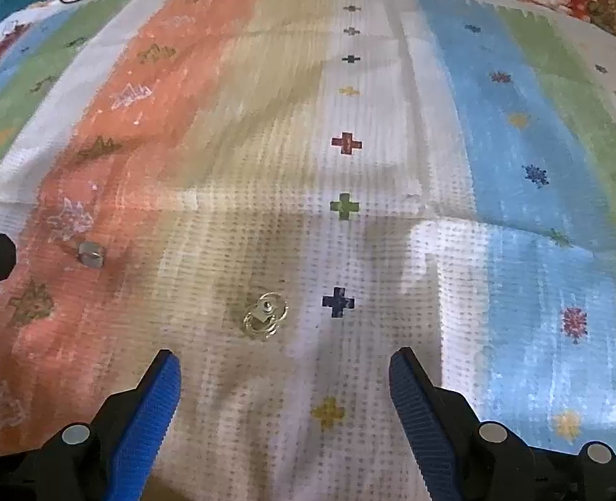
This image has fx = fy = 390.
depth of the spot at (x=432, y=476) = 0.077m
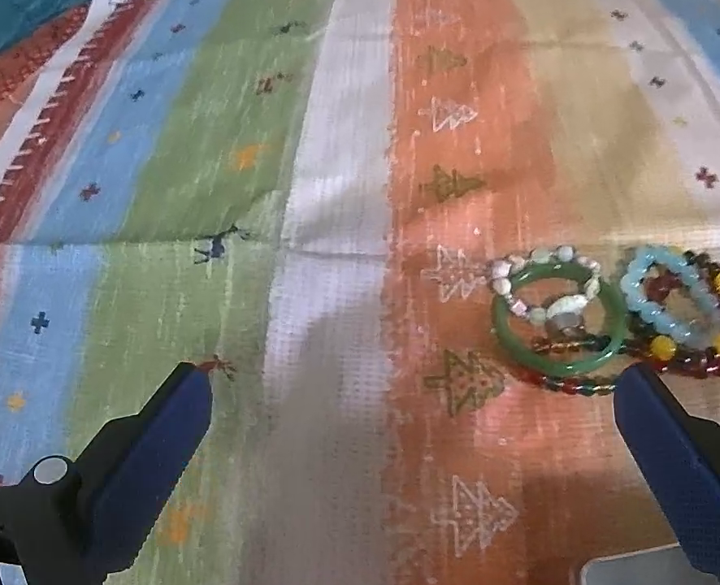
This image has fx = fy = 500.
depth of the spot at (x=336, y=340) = 0.259m
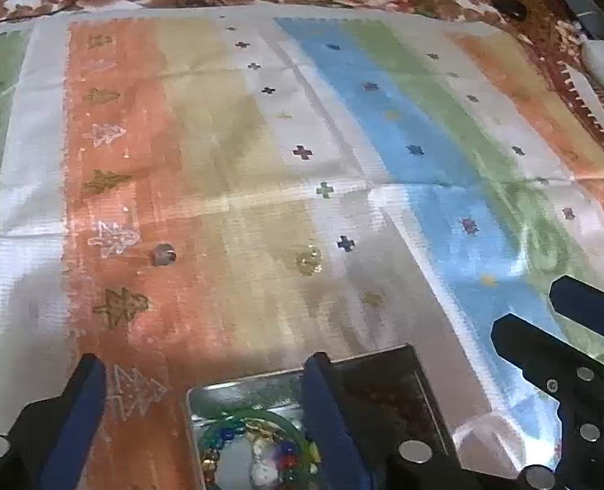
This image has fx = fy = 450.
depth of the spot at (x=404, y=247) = 0.384m
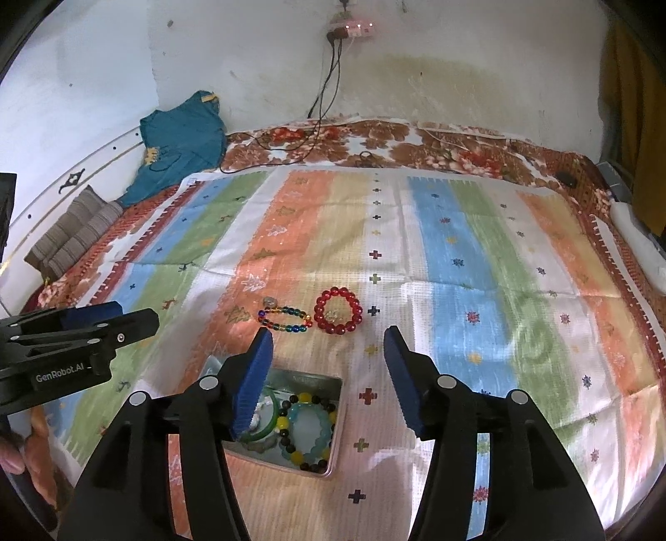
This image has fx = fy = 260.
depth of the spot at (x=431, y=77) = 0.656m
